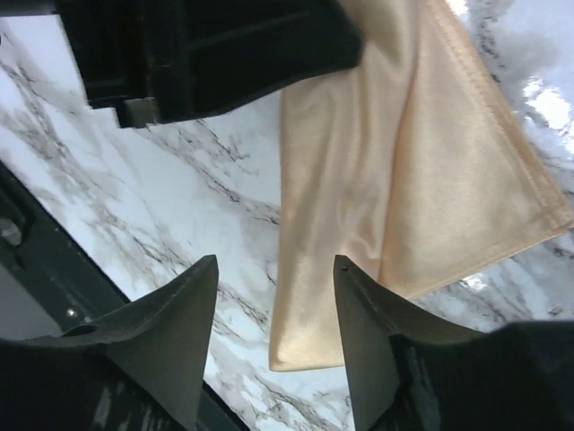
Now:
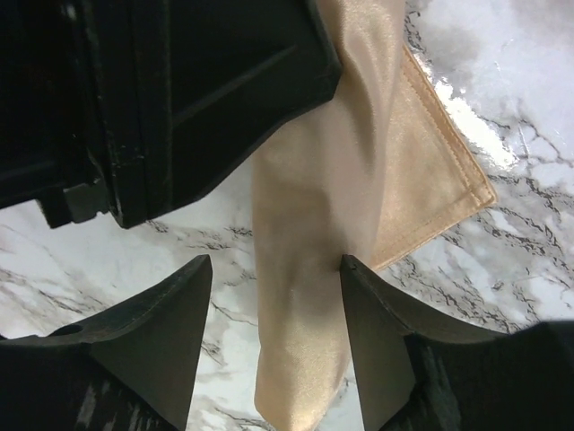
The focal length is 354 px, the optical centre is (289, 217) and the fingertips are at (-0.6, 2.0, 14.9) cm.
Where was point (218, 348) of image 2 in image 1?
[266, 318]
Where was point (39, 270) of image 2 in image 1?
[136, 219]
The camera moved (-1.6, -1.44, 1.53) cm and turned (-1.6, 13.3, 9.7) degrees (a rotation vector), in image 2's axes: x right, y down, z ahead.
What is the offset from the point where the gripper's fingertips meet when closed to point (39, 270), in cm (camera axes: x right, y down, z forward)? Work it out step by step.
In image 1: (136, 219)
Lens distortion: small
Corrected for the turn = (136, 219) rotated by (1.6, -13.3, -9.7) degrees = (28, 246)
Shift in y = 246 − 270 = -24 px
Pixels from centre = 246 − 217 = 29 px
Depth = (focal length × move down − pixels from centre × move ahead) ÷ shift = (354 × (-1.44) − 29 × 1.53) ÷ (-24) = (-509.76 − 44.37) ÷ (-24) = -554.13 ÷ (-24) = 23.1 cm
Right of the camera ≈ -16.6 cm
Down from the camera ≈ 3.5 cm
Offset = (right, down, depth) − fingertips = (-16.6, 3.5, 23.1) − (-0.6, 2.0, 14.9) = (-16.0, 1.5, 8.2) cm
Between the fingers? no
